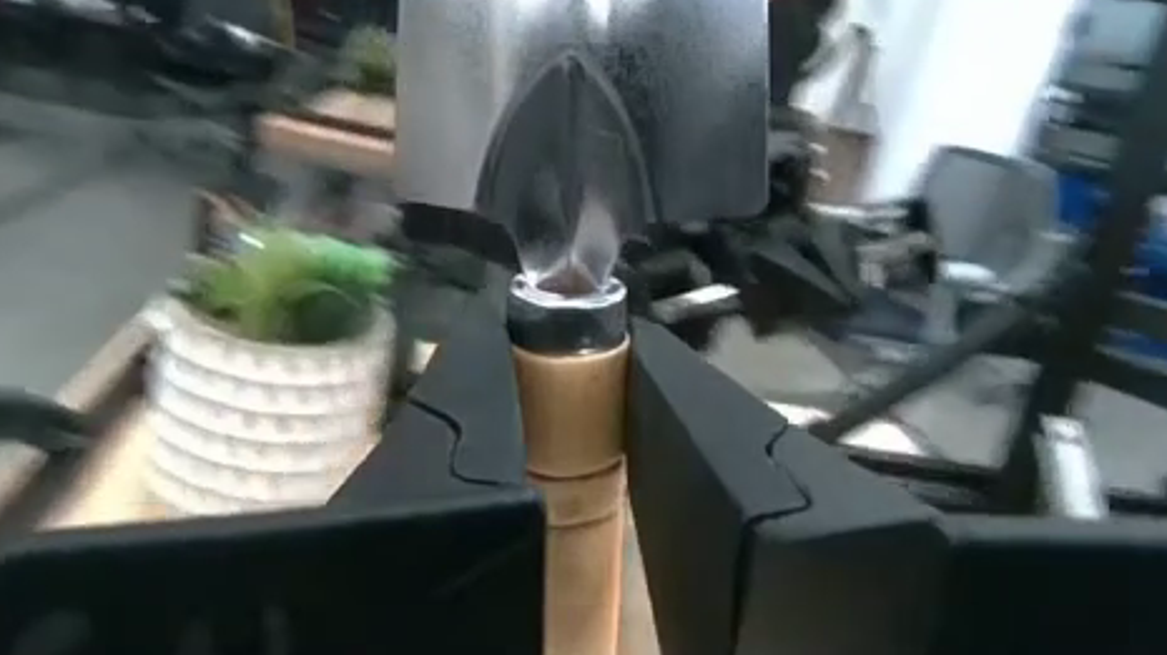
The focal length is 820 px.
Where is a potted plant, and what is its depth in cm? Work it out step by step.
Location: (272, 322)
Endpoints: (153, 370), (386, 373)
Apparent span = sqrt((386 - 153)**2 + (373 - 370)**2) = 233 px
Real span ~ 13.1 cm
Depth = focal length * real span / apparent span = 820 * 13.1 / 233 = 46.1 cm
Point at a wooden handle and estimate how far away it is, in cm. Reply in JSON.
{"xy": [573, 387], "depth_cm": 9.6}
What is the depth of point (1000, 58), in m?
4.601
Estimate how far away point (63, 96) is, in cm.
438.7
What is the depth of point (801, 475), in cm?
6.4
